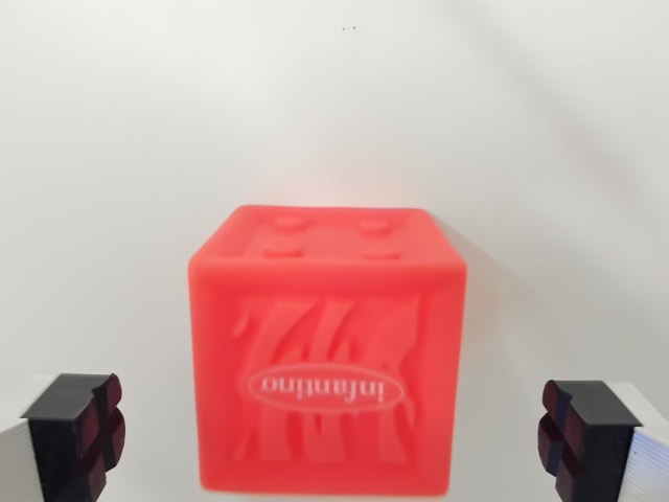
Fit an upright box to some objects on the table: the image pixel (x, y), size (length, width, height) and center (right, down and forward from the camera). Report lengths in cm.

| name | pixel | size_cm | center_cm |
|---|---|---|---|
| red rubber toy block | [326, 341] | [5.2, 5.2, 4.8] | [-0.1, 1.9, 13.0] |

